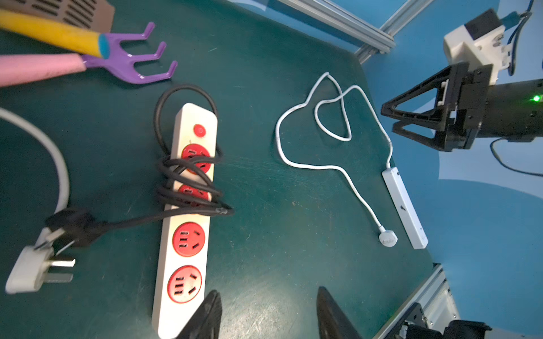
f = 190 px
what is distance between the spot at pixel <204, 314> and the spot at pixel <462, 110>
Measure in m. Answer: They're about 0.291 m apart.
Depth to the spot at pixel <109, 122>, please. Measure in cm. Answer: I'd estimate 23.4 cm.
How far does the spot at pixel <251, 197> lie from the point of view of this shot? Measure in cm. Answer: Somewhere near 31.1 cm.
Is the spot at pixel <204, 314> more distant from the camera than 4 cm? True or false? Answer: True.
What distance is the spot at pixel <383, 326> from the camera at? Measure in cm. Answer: Looks like 40.2 cm.
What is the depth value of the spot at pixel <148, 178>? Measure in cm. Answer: Estimated at 24.3 cm.
